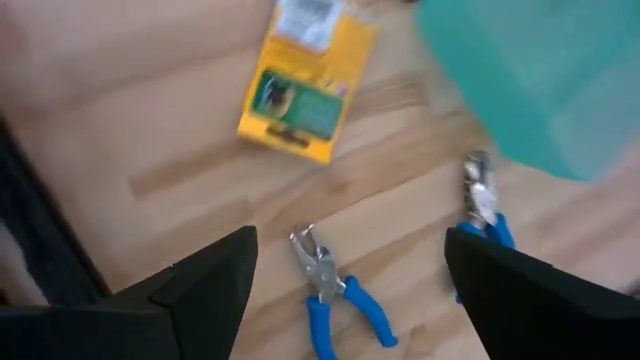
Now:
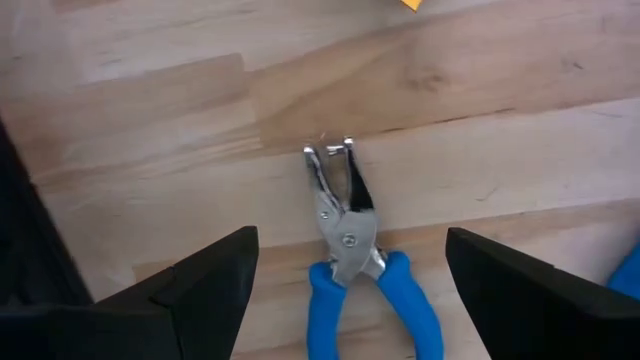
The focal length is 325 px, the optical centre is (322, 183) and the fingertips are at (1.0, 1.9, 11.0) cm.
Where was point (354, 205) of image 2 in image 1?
[321, 258]
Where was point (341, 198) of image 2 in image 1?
[314, 255]
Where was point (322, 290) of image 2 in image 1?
[316, 309]
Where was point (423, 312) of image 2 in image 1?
[371, 305]
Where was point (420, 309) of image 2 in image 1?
[369, 303]
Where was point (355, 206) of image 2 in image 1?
[322, 255]
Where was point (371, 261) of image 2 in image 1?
[338, 285]
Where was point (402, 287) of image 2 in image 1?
[357, 294]
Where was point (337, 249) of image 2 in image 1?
[319, 284]
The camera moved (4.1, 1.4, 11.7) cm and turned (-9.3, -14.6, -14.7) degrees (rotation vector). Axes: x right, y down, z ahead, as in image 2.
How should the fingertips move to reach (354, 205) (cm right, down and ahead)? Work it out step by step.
In image 1: (321, 258)
Lens distortion: small
Without the rotation = (321, 258) rotated by (9.3, 14.6, 14.7) degrees = (391, 213)
Disparity in x = 391 - 354 = 37 px
Pixels from centre = 391 - 322 = 69 px
Depth = (focal length · move right - pixels from centre · move ahead) / disparity = (325 · 4.1 - 69 · 11.7) / 37 = (1332.5 - 807.3) / 37 = 525.2 / 37 = 14.2 cm
Right of the camera = (x - centre x) · depth / focal length = (354 - 322) · 14.2 / 325 = 1.4 cm
Down from the camera = (y - centre y) · depth / focal length = (205 - 183) · 14.2 / 325 = 1.0 cm
Offset = (right, down, depth) - fingertips = (1.4, 1.0, 14.2) - (1.0, 1.9, 11.0) = (0.4, -0.9, 3.2) cm
Is that point where the fingertips would close? no
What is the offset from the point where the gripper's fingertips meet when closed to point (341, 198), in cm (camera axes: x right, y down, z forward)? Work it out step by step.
In image 1: (314, 255)
Lens distortion: small
Without the rotation = (314, 255) rotated by (9.3, 14.6, 14.7) degrees = (385, 209)
Disparity in x = 385 - 341 = 44 px
Pixels from centre = 385 - 322 = 63 px
Depth = (focal length · move right - pixels from centre · move ahead) / disparity = (325 · 4.1 - 63 · 11.7) / 44 = (1332.5 - 737.1) / 44 = 595.4 / 44 = 13.5 cm
Right of the camera = (x - centre x) · depth / focal length = (341 - 322) · 13.5 / 325 = 0.8 cm
Down from the camera = (y - centre y) · depth / focal length = (198 - 183) · 13.5 / 325 = 0.6 cm
Offset = (right, down, depth) - fingertips = (0.8, 0.6, 13.5) - (1.0, 1.9, 11.0) = (-0.2, -1.3, 2.5) cm
Is that point where the fingertips would close? no
